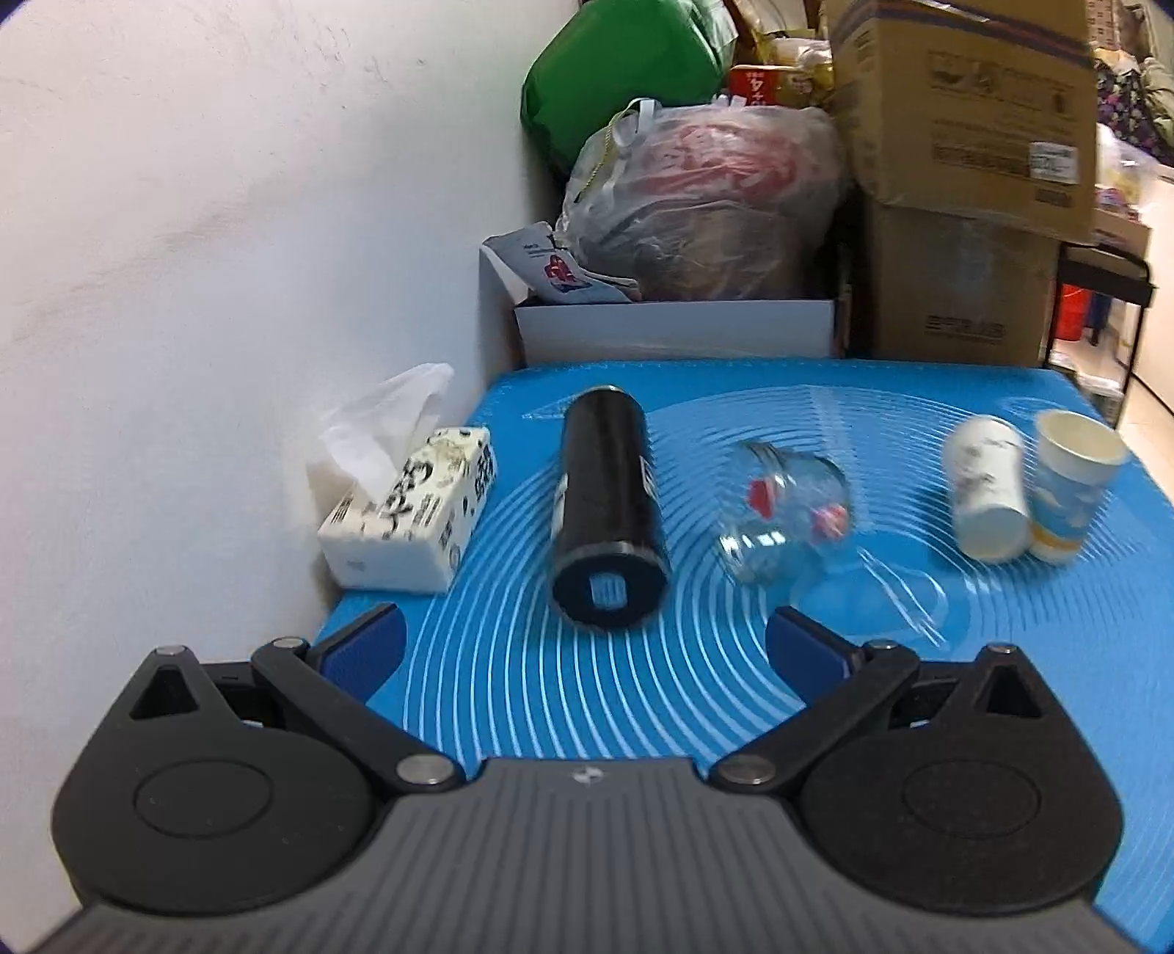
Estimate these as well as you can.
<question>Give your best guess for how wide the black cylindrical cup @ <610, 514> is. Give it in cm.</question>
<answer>5.9 cm.</answer>
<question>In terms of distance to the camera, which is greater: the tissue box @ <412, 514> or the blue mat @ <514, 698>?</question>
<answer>The tissue box.</answer>
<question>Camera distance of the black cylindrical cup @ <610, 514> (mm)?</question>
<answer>296 mm.</answer>
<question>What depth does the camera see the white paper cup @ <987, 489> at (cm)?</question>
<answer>27.4 cm.</answer>
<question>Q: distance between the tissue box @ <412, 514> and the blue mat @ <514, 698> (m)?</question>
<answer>0.132 m.</answer>
